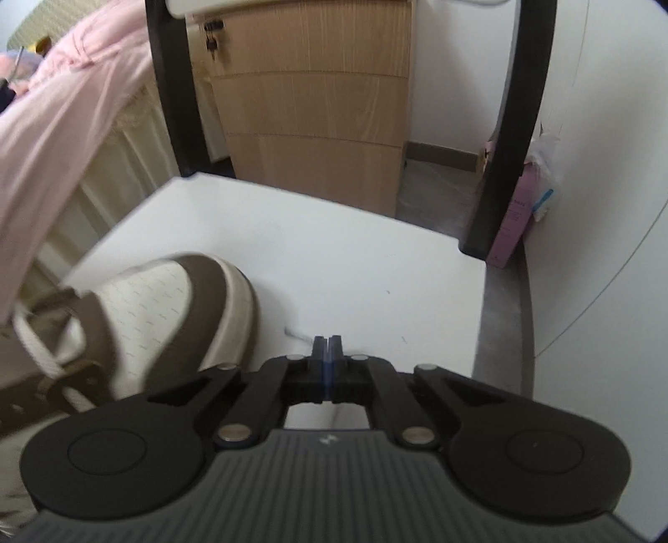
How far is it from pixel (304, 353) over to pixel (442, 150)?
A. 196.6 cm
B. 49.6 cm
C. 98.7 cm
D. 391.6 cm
C
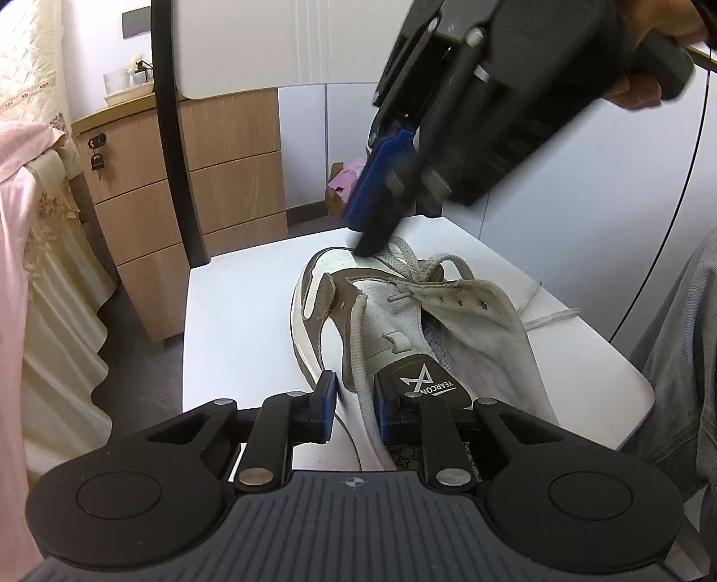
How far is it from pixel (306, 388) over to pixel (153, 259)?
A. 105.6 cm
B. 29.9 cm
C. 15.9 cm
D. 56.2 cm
D
